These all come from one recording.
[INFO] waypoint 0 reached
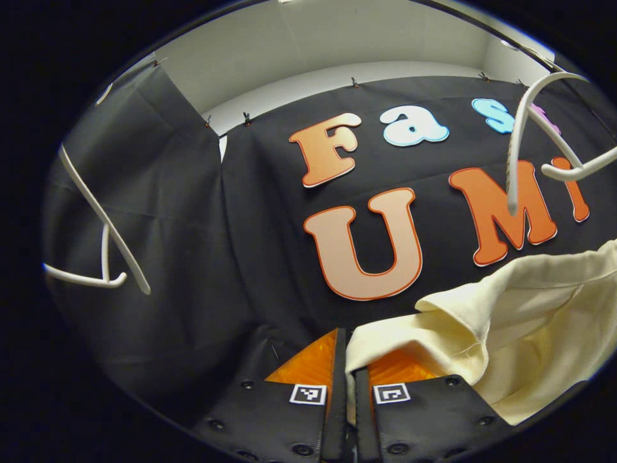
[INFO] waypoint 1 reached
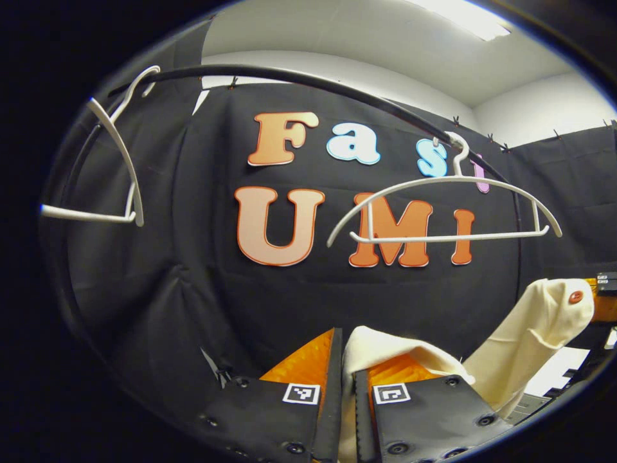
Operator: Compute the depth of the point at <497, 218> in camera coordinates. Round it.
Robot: 69 cm
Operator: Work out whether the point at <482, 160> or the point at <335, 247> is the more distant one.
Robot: the point at <335, 247>
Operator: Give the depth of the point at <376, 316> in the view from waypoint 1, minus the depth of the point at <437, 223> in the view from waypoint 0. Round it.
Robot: 24 cm
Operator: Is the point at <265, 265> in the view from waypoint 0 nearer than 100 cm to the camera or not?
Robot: yes
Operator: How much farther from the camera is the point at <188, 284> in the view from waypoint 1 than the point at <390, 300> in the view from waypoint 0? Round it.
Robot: 21 cm
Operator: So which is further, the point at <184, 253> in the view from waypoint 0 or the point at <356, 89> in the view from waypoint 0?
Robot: the point at <356, 89> in the view from waypoint 0
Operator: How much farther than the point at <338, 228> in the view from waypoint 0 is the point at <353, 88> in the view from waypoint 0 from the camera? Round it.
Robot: 17 cm
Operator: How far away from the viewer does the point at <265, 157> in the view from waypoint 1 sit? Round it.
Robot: 74 cm
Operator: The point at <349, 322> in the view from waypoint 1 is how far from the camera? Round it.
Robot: 68 cm
